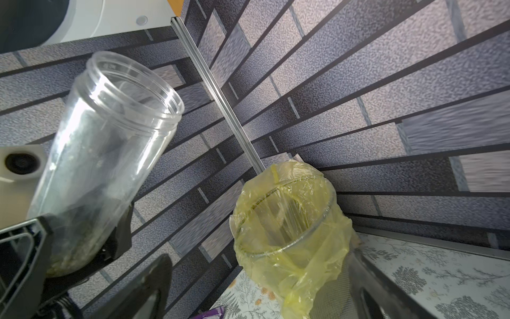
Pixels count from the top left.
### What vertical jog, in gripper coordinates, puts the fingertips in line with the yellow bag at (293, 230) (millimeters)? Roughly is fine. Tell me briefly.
Go 291 millimeters down.

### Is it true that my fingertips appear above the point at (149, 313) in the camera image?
Yes.

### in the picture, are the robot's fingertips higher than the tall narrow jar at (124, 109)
No.

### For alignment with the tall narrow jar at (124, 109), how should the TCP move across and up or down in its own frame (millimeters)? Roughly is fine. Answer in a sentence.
Move the gripper 69 millimeters to the left and 69 millimeters up.

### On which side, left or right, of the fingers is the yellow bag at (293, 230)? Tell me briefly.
Pretty sure it's right.

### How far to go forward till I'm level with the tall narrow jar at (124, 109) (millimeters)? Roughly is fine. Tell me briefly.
Around 30 millimeters to go.

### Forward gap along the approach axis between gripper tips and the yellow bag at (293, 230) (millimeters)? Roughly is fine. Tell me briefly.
Something like 297 millimeters.

